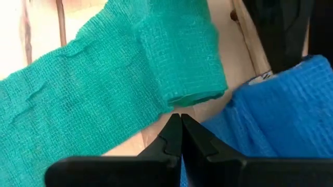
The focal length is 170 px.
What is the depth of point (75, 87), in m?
0.137
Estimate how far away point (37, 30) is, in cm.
14.6
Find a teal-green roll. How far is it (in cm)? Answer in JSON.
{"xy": [182, 62], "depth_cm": 9.9}
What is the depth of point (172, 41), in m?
0.100
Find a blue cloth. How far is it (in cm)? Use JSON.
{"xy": [281, 104], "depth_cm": 8.7}
